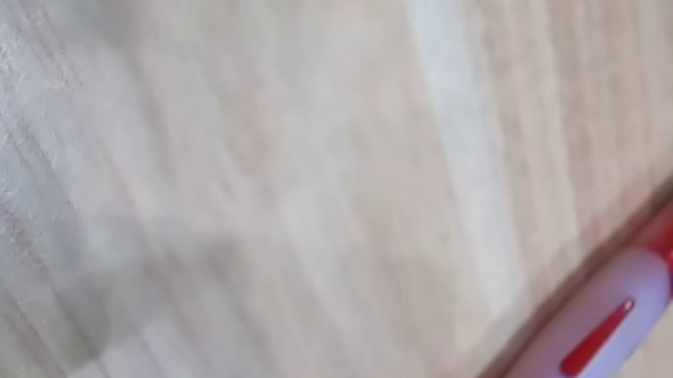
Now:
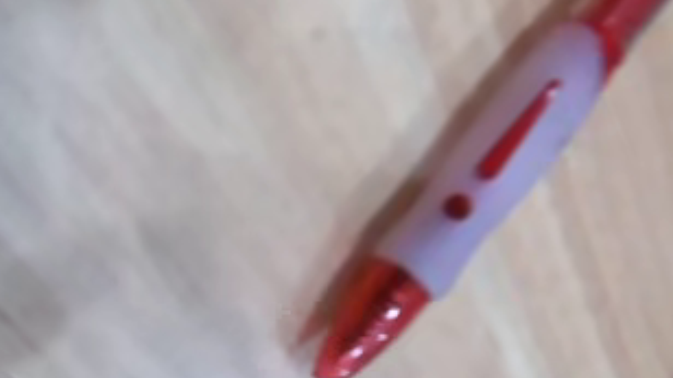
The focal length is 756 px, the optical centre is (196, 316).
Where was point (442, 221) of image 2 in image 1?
moved
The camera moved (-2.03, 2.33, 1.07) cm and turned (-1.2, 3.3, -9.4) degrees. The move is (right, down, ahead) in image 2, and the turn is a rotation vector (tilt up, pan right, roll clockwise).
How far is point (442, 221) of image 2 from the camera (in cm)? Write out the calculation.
In image 1: it moved, so can't triangulate
Estimated depth ≈ 16.2 cm
